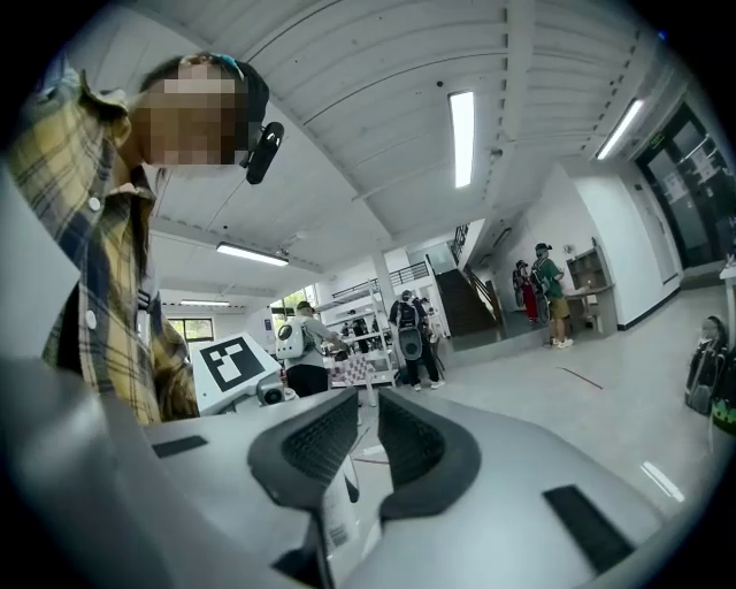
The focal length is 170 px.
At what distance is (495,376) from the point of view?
207.5cm

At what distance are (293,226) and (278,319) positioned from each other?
133.43 inches

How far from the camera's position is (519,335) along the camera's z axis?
2.592 m

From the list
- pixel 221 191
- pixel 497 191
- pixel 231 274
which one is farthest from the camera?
pixel 231 274

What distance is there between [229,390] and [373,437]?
6.281 ft

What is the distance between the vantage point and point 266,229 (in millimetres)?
2279

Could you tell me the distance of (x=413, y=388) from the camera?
101.10 inches

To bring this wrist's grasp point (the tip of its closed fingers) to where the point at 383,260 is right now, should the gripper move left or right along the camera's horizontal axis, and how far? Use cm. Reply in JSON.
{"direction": "right", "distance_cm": 33.5}

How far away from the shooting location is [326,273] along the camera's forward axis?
163.73 inches

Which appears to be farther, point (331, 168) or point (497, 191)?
point (497, 191)

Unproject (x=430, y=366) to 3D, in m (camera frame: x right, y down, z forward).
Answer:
(0.938, 0.954, 2.428)

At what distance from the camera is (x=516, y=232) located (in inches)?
140.48

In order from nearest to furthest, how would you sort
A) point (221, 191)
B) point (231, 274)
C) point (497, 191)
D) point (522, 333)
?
1. point (221, 191)
2. point (497, 191)
3. point (522, 333)
4. point (231, 274)

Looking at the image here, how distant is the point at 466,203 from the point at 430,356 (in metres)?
2.860

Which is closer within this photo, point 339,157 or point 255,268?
point 339,157

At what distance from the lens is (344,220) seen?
2.636 m

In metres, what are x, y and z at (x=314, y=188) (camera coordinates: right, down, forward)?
(-0.648, -1.392, 1.841)

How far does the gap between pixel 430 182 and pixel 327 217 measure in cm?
163.1

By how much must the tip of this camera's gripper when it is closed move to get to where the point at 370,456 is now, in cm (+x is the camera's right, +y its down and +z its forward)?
(3.3, 127.3, 110.5)

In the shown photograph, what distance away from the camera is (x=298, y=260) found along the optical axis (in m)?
3.510

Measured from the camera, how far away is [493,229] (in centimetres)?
387.0

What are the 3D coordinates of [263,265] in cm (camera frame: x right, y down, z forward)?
(-213.0, -76.7, 321.4)

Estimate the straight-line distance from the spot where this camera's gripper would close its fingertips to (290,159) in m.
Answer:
2.092

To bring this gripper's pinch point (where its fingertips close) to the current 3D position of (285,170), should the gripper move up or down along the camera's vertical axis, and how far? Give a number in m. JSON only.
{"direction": "up", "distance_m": 1.449}

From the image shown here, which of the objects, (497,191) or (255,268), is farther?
(255,268)

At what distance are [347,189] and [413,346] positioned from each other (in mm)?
2266

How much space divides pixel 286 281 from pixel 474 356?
4.692 metres
